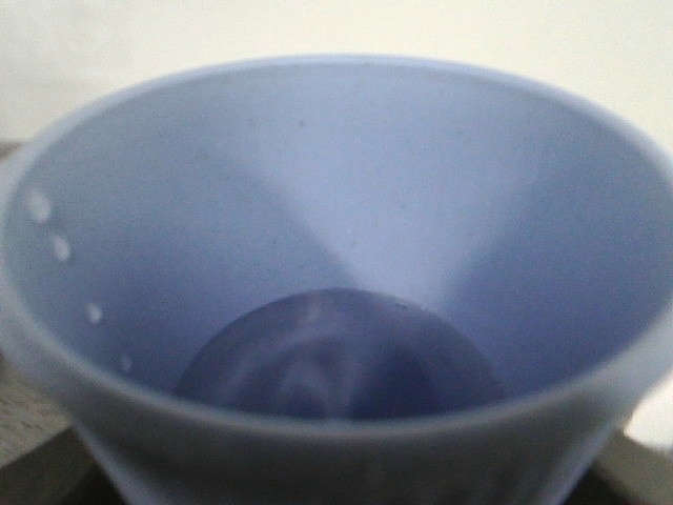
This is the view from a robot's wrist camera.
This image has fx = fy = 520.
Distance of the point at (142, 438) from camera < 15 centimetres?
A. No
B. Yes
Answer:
B. Yes
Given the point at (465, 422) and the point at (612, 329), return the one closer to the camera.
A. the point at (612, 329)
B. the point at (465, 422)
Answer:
B. the point at (465, 422)
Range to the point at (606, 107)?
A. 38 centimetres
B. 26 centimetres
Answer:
A. 38 centimetres
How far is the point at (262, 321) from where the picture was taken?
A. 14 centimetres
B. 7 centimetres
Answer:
A. 14 centimetres
